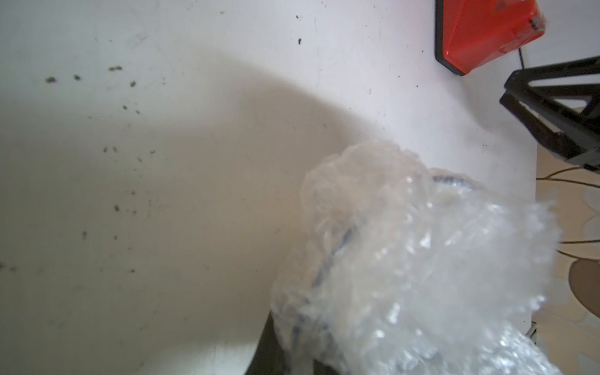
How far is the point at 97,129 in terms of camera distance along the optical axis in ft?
0.241

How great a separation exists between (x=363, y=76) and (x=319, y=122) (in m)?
0.054

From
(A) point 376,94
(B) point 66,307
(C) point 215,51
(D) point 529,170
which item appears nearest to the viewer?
(B) point 66,307

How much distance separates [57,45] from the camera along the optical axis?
0.222 ft

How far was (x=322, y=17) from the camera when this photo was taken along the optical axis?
0.126 meters

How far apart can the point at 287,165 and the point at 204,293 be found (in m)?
0.070

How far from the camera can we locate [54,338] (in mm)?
69

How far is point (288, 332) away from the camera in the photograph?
67mm

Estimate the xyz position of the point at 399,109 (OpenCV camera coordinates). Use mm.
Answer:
(82, -59, 171)

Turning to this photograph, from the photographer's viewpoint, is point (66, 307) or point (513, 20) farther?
point (513, 20)

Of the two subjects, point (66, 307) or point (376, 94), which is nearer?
point (66, 307)

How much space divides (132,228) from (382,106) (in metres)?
0.165

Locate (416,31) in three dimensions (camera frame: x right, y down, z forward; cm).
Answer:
(10.5, -12.9, 18.6)

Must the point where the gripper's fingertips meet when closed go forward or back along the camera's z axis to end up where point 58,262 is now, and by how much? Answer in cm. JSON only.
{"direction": "back", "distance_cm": 2.6}

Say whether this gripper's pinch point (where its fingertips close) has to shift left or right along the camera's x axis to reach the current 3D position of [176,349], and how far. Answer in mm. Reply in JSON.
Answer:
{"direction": "left", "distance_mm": 52}

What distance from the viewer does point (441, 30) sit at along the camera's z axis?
0.668ft

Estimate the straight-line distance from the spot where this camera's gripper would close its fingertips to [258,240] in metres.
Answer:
0.034

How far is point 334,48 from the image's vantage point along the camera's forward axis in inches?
5.16

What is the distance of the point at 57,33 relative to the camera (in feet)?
0.223

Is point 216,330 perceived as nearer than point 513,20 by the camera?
Yes

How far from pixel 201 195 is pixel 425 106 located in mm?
205

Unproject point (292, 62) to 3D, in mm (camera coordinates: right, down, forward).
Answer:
(-3, -63, 114)

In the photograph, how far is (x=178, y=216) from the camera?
0.287ft

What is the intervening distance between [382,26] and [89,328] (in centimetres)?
22.8

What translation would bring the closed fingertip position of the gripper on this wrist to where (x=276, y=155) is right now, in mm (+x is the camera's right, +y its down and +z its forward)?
(-11, -66, 15)

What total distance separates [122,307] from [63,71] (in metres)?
0.079

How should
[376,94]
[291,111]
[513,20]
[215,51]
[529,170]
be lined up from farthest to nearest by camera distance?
[529,170]
[513,20]
[376,94]
[291,111]
[215,51]
